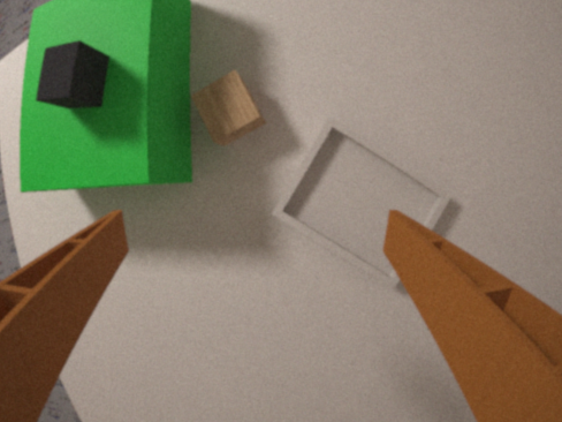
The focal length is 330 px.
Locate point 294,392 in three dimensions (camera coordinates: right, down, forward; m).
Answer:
(0.013, 0.155, 0.250)

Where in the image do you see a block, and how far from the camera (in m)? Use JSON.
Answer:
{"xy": [228, 108], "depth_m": 0.208}

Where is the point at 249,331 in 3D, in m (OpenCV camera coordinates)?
(-0.024, 0.096, 0.249)

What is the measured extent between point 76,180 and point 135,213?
0.07 m

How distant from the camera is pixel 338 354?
0.24m

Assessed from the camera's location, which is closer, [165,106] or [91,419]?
[165,106]

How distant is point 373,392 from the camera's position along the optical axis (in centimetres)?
24.2

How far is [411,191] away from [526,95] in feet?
0.44

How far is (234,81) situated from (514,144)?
0.717ft

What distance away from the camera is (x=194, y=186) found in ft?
0.80

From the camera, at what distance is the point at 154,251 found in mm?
252

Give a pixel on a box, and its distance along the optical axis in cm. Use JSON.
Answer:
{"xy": [134, 91], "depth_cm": 17.2}

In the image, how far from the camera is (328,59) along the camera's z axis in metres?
0.22

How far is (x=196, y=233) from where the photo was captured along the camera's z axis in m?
0.25

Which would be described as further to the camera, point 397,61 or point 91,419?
point 91,419

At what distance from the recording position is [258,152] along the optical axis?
0.23 meters

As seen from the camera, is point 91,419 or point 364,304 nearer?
point 364,304

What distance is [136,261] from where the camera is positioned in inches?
10.06

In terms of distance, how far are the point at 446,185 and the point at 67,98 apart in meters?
0.26
